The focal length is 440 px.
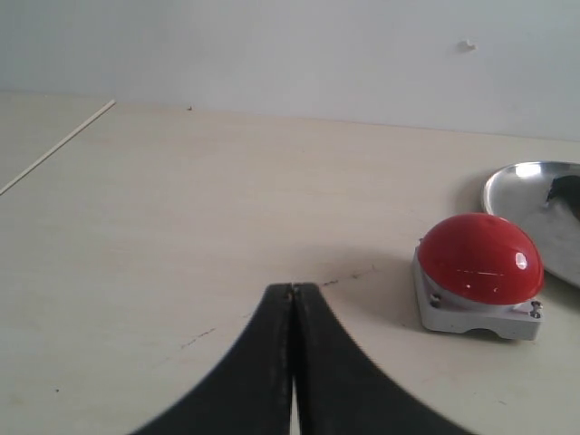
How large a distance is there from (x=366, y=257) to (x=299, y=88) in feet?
1.10

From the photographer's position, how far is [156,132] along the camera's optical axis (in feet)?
2.09

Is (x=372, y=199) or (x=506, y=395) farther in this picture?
(x=372, y=199)

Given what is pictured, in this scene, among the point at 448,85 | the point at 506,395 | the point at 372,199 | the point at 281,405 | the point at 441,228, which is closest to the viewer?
the point at 281,405

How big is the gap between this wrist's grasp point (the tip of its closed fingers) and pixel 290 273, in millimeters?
285

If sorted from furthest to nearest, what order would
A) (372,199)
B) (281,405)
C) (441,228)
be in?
(372,199) > (441,228) > (281,405)

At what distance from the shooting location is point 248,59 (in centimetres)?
65.5

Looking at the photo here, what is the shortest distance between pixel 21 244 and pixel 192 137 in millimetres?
270

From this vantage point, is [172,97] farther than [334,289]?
Yes

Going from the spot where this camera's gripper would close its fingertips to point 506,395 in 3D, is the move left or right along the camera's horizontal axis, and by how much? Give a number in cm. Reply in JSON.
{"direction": "right", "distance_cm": 14.7}

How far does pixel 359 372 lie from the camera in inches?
2.96

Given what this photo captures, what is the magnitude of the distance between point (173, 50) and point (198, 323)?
0.45 metres

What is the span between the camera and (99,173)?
53.7 centimetres

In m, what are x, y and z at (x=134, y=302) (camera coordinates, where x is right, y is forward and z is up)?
(-0.126, 0.367, -0.086)

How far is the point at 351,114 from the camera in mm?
684

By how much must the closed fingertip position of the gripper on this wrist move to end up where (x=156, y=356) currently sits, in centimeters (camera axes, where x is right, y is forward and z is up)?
(-9.7, 20.5, -8.3)

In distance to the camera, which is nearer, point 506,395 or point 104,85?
point 506,395

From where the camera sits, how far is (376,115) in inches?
26.76

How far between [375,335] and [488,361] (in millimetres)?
82

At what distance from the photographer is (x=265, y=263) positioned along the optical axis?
0.41 m

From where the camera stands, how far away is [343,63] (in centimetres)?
64.1

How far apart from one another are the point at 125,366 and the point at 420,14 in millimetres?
537

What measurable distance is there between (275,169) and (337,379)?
493mm

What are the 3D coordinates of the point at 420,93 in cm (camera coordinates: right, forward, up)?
(19.3, 65.2, 15.1)

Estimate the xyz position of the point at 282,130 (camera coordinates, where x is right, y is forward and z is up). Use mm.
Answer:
(-10, 661, 100)

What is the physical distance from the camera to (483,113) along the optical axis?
2.160ft

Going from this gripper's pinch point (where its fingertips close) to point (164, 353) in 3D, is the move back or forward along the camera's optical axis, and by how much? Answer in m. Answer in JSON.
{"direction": "forward", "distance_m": 0.207}
